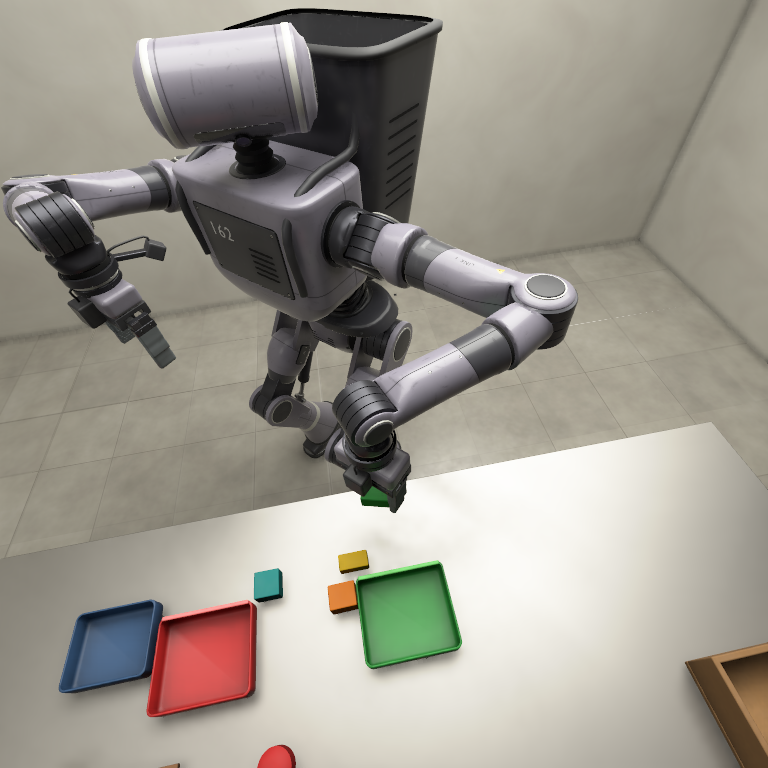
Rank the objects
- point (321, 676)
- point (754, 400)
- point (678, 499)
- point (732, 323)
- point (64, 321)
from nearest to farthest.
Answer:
point (321, 676)
point (678, 499)
point (754, 400)
point (732, 323)
point (64, 321)

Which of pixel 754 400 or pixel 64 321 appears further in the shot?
pixel 64 321

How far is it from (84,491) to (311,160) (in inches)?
63.87

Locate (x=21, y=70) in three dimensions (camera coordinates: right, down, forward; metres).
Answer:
(-1.261, -1.090, 1.413)

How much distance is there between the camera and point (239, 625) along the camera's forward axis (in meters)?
0.629

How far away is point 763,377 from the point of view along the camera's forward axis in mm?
1783

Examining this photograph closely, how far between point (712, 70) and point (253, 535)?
2.615 meters

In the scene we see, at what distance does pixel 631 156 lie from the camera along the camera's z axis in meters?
2.053

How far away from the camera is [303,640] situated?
2.021 feet

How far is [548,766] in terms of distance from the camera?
515mm

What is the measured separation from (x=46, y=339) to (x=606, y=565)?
2.744 meters

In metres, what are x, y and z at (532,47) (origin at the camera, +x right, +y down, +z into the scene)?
(0.594, -1.347, 1.626)

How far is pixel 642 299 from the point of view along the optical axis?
2.139m

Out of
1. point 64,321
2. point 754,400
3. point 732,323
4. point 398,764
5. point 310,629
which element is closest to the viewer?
point 398,764

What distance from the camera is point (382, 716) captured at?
55.5cm

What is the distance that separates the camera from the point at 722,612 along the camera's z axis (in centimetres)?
60.8

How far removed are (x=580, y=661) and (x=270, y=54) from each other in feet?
3.102

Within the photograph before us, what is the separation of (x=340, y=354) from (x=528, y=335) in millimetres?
1564

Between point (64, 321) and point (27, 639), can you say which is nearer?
point (27, 639)

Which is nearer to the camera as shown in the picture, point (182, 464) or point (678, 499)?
point (678, 499)

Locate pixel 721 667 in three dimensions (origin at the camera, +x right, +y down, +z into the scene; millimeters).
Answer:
(425, 357, 512)

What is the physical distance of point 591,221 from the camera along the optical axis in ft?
7.573

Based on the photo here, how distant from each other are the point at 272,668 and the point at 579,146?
2.359 metres
